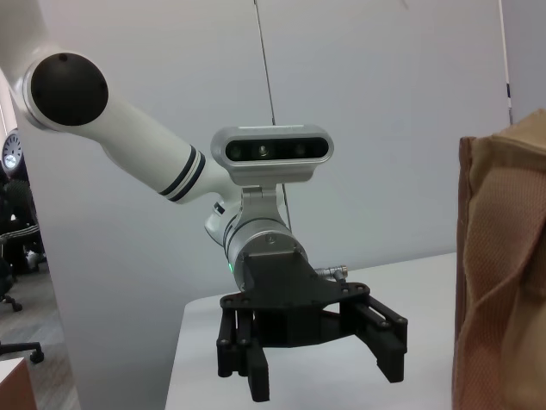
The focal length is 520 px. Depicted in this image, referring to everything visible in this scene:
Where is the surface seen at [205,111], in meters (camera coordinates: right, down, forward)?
(-0.110, -0.152, 0.849)

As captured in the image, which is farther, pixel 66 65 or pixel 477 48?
pixel 477 48

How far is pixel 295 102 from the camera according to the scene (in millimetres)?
867

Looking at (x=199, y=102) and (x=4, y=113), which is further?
(x=4, y=113)

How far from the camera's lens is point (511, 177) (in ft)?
0.973

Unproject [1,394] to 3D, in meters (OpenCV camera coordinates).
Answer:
(-0.618, 0.431, 1.200)

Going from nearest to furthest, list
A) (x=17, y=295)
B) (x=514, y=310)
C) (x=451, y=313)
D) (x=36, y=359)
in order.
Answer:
(x=514, y=310) < (x=451, y=313) < (x=36, y=359) < (x=17, y=295)

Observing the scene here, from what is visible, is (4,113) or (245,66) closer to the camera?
(245,66)

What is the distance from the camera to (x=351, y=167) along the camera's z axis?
89.3 centimetres

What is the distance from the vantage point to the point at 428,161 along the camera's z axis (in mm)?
911

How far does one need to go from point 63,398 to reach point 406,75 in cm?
198.3

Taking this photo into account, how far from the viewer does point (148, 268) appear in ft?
2.820

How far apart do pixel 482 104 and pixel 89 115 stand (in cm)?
68.6

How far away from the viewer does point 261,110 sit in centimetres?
86.1

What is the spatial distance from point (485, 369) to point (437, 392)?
0.176 metres

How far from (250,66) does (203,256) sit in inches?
12.62

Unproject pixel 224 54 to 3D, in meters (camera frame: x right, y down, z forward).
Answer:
(-0.078, -0.241, 0.842)

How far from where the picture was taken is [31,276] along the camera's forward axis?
14.631 ft

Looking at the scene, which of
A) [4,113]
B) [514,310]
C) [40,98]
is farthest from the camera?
[4,113]

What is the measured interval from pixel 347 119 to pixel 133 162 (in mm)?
436

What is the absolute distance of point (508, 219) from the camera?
296mm

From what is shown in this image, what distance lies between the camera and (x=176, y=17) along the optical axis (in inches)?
32.48

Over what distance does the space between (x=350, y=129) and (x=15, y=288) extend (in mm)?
3975
